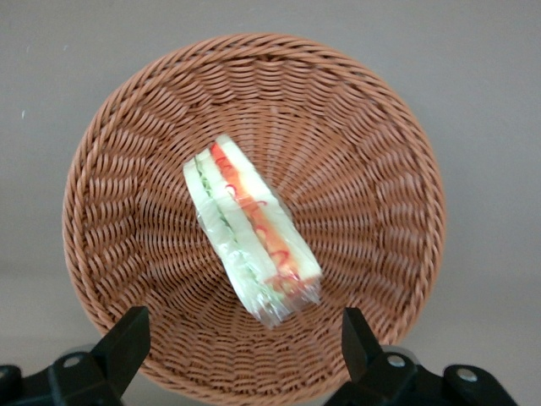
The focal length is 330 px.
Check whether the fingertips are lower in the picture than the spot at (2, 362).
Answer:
No.
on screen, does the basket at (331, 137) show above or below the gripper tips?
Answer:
The basket at (331, 137) appears above the gripper tips in the picture.
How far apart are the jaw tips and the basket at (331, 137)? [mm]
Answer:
Around 178 mm, I'd say.
